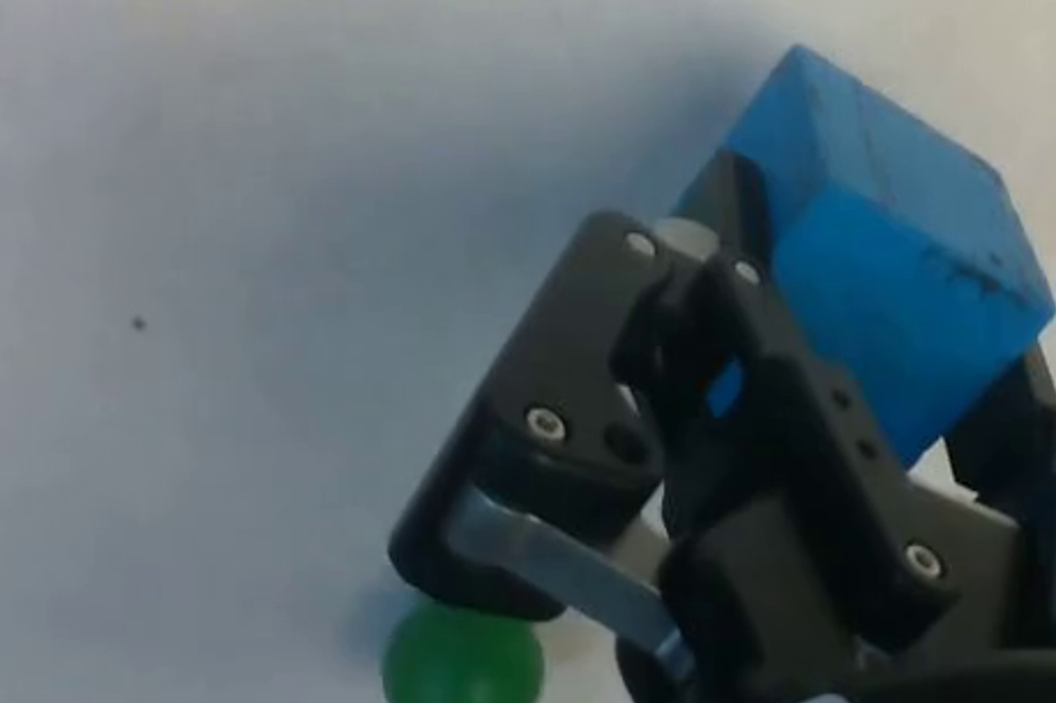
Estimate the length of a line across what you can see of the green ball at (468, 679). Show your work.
True size ≈ 4.2 cm
Edge pixels: (382, 662), (538, 694)
Size in the image = √((538 − 382)² + (694 − 662)²) = 159 px
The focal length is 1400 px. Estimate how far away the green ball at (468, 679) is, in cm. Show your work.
Depth = focal length × true size / size in the image = 1400 × 4.2 / 159 = 37.0 cm
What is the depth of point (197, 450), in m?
0.351
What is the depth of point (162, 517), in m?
0.365
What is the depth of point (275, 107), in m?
0.293
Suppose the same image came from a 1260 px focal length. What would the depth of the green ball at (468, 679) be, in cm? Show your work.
Depth = focal length × true size / size in the image = 1260 × 4.2 / 159 = 33.3 cm
